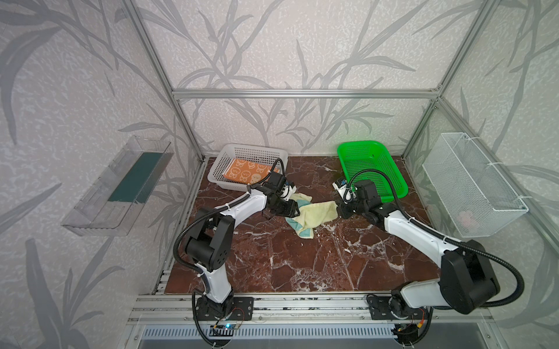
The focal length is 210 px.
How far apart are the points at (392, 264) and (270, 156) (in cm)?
75.5
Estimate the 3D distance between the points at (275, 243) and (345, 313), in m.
0.36
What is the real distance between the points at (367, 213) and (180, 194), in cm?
90.4
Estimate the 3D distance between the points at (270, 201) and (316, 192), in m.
0.44
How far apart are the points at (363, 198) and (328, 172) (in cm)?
48.3
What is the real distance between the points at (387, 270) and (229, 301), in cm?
59.5
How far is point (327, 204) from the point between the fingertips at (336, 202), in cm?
3.7
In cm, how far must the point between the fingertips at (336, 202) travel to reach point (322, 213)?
7.7
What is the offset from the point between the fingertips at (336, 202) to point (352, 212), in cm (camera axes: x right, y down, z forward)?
3.6, 2.1, -12.1
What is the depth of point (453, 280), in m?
0.43
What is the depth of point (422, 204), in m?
1.05
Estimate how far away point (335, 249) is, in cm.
89.1
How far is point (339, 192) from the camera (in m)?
0.79
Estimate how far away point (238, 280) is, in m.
0.82
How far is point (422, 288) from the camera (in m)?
0.56
